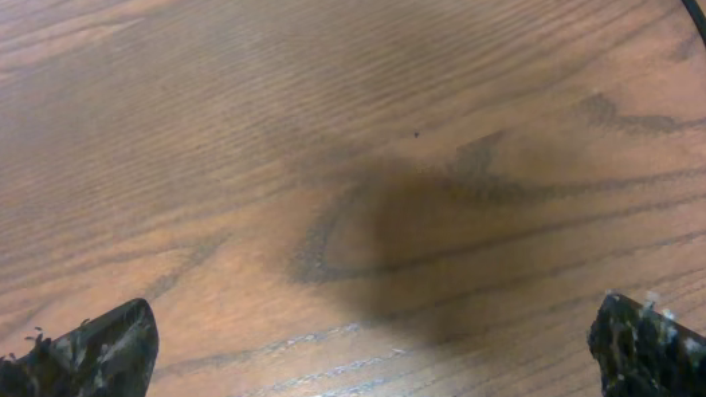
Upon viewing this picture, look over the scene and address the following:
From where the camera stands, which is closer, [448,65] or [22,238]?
[448,65]

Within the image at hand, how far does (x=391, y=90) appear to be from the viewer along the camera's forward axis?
24.8 centimetres

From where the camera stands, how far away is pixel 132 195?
26.4 cm

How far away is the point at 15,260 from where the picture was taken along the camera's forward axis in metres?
0.27

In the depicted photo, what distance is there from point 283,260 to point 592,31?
0.686 ft

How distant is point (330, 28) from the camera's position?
0.888ft

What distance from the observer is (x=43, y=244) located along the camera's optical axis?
0.27m

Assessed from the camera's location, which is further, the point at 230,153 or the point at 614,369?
the point at 230,153

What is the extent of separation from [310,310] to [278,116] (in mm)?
114

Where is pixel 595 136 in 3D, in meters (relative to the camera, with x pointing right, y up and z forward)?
(0.123, 0.032, 0.214)

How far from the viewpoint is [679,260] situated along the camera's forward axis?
0.622ft

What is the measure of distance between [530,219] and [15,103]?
1.141ft

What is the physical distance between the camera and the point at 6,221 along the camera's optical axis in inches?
10.93

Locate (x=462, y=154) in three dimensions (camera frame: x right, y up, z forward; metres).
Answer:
(0.057, 0.023, 0.226)

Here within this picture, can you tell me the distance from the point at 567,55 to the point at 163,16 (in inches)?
10.49

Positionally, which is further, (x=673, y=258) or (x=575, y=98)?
(x=575, y=98)

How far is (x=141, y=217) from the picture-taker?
0.843ft

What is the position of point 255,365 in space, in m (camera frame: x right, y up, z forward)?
(-0.047, -0.082, 0.217)

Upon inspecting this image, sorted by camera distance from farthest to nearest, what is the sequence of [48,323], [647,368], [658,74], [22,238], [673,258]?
[22,238] > [48,323] > [658,74] > [673,258] > [647,368]

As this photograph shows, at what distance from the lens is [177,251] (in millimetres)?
245

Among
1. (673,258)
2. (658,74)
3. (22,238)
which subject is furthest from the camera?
(22,238)
